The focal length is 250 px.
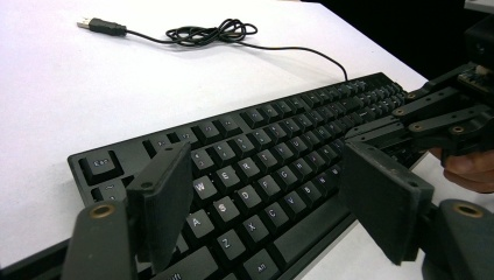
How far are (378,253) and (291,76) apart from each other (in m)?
0.23

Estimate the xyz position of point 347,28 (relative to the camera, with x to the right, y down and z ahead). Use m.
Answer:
(0.229, -0.253, 0.571)

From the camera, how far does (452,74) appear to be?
0.20m

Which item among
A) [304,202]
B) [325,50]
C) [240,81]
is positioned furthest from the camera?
[325,50]

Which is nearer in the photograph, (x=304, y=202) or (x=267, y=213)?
(x=267, y=213)

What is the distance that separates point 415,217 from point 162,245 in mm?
71

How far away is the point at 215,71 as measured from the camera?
0.29 m

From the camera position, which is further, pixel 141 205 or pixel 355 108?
pixel 355 108

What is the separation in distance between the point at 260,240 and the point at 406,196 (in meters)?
0.10

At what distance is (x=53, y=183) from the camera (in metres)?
0.15

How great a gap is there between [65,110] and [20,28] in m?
0.12

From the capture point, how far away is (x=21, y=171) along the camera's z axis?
15.1 cm

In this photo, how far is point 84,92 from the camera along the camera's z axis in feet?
0.68

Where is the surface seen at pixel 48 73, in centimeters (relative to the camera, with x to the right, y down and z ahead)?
(-16.4, -5.5, 20.7)

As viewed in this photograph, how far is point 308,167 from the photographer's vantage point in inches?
7.96

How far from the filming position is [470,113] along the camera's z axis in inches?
6.94

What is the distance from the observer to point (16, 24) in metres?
0.23
